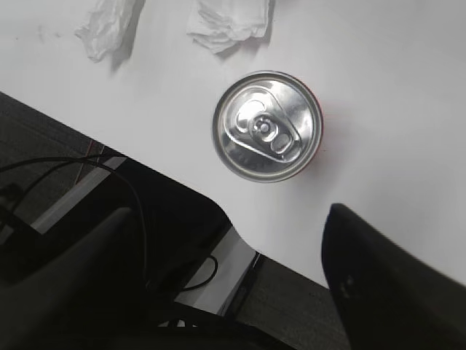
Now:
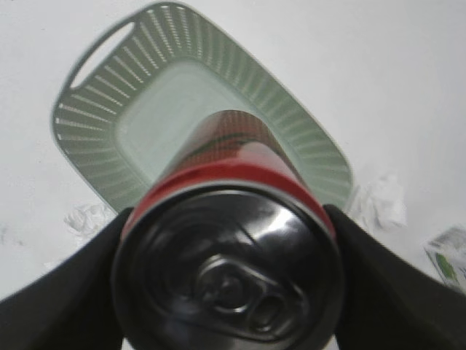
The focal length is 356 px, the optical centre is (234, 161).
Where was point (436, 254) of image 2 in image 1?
out of view
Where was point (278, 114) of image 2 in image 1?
out of view
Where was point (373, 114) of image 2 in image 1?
out of view
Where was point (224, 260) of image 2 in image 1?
moved
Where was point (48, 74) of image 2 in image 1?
out of view
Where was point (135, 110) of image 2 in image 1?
out of view
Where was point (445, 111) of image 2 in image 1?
out of view
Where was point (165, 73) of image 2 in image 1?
out of view
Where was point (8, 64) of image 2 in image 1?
out of view
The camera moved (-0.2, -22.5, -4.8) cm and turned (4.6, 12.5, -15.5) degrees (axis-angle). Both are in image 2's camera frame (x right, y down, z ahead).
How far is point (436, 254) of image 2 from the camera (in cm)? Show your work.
In image 1: out of view, so can't triangulate
Estimated depth ≈ 35.6 cm
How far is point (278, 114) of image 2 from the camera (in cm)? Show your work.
In image 1: out of view, so can't triangulate
Estimated depth ≈ 35.3 cm
